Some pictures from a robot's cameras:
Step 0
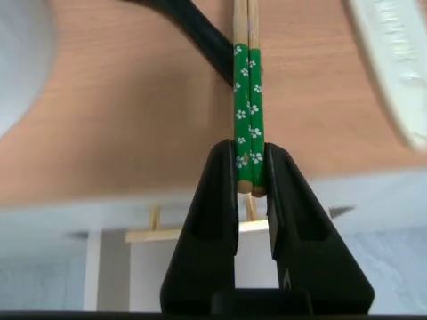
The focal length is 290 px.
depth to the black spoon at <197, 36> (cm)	21
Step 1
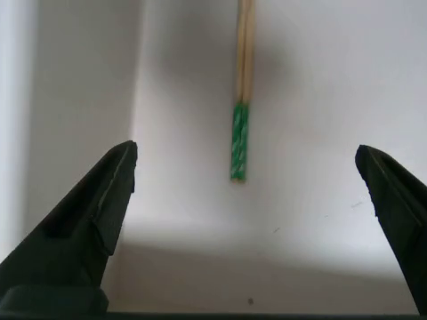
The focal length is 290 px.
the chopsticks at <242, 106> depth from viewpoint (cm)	26
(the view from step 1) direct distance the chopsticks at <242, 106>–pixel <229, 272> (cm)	16
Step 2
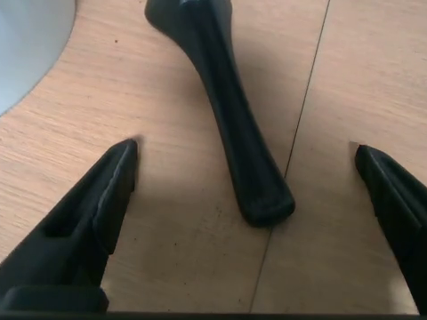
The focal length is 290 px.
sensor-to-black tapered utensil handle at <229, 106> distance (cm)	14
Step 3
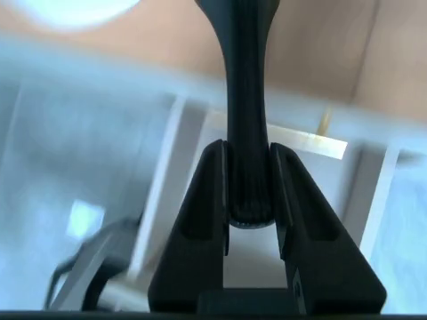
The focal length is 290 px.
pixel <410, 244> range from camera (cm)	82
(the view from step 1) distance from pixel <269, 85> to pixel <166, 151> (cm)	11
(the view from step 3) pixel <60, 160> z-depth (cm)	113
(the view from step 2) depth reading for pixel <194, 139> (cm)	15
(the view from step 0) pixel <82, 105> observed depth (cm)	21
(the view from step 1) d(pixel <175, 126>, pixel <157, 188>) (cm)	6
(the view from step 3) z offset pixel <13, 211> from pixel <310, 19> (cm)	99
